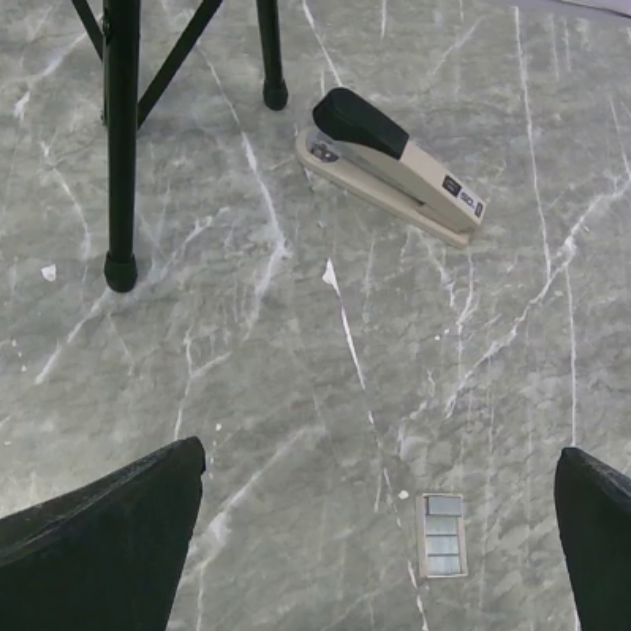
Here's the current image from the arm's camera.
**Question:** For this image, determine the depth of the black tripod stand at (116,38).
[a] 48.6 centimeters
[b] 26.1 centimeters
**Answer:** [b]

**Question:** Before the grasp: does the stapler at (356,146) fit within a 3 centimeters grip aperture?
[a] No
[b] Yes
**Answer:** [a]

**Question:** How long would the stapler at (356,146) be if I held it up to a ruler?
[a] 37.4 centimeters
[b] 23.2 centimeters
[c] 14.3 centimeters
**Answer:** [c]

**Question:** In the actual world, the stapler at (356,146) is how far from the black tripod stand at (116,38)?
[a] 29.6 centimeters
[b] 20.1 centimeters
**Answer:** [b]

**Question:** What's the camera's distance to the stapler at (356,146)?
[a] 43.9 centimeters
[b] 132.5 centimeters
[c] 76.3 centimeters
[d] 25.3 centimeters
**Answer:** [a]

